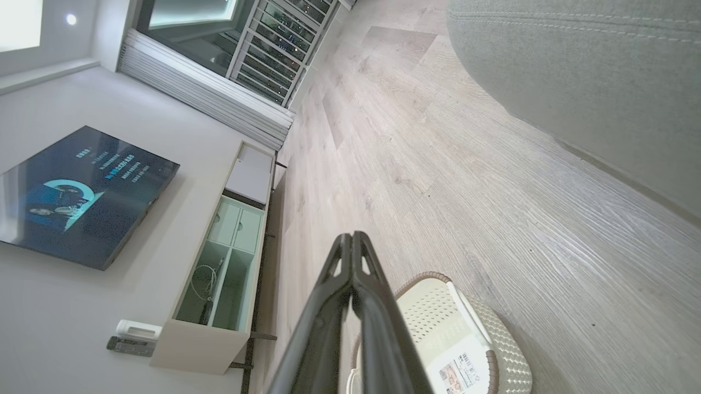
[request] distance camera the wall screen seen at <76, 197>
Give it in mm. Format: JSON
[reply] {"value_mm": 1502}
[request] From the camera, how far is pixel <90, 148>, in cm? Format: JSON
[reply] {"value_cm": 186.4}
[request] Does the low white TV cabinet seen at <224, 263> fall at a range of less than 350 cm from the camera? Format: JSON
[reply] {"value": true}
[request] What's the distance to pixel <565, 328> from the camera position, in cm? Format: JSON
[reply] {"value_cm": 40.9}
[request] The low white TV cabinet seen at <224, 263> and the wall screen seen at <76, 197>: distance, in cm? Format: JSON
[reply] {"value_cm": 93.5}
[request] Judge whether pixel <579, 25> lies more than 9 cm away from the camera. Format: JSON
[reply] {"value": true}
